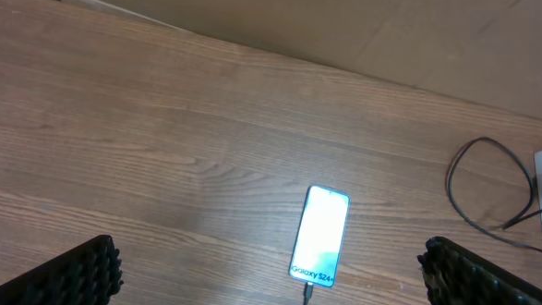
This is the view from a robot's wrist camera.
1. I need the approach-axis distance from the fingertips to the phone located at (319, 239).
31.6 centimeters.
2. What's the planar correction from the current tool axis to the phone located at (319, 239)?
Right by 9.4 centimeters; down by 29.1 centimeters.
